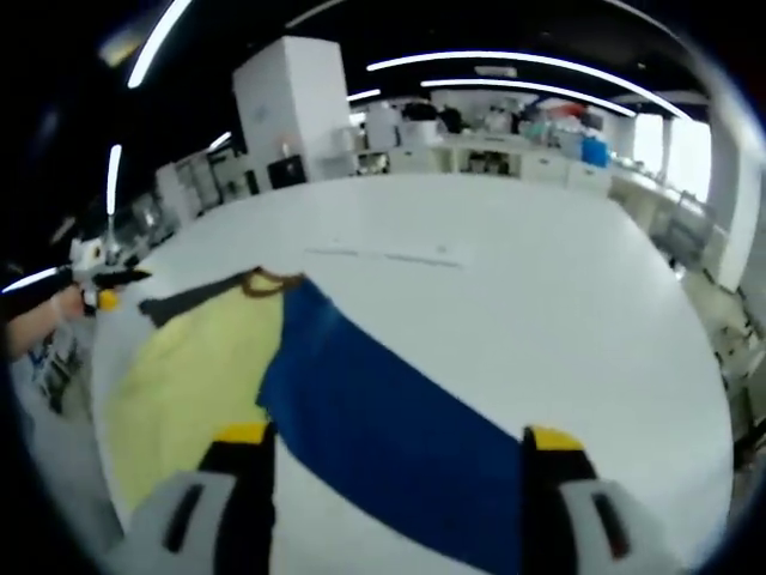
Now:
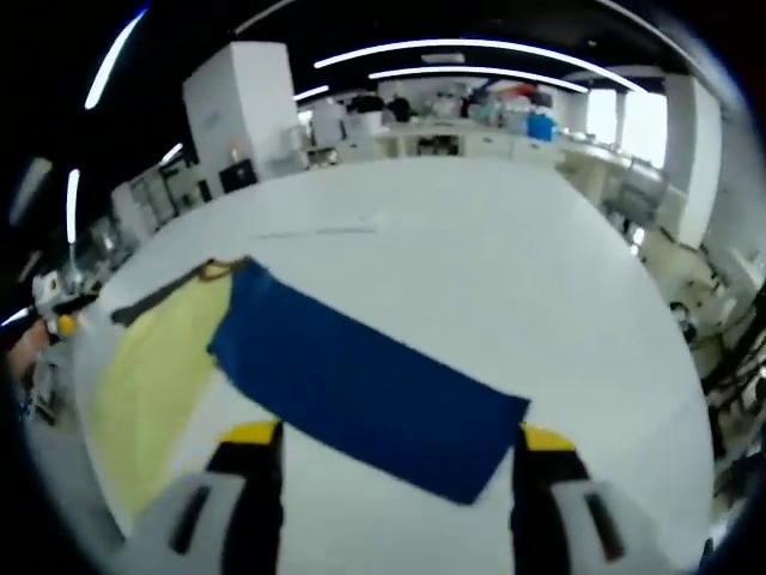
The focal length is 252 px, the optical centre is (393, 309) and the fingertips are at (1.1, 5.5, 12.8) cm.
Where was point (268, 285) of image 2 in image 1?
[334, 321]
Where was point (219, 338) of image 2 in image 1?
[268, 384]
